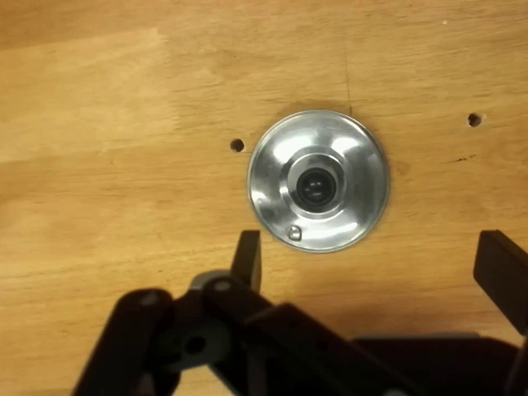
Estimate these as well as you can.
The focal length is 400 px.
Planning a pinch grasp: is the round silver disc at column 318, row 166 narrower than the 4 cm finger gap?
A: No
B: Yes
A: No
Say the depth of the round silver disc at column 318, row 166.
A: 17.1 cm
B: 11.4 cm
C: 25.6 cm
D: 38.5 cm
C: 25.6 cm
